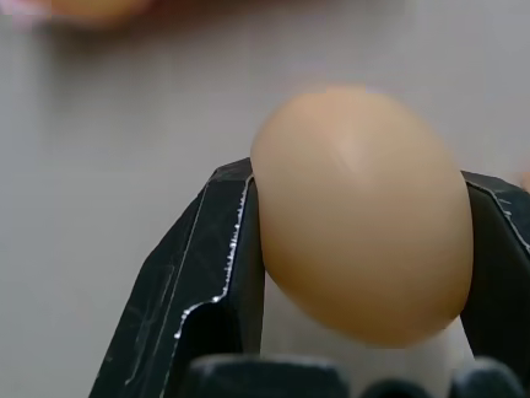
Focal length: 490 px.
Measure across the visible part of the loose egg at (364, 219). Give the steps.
Real size ≈ 4.3 cm
Edge pixels: (348, 87), (381, 345)
Apparent size = √((381 − 348)² + (345 − 87)²) = 260 px
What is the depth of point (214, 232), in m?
0.067
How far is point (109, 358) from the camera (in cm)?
5.5
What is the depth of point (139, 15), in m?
0.153
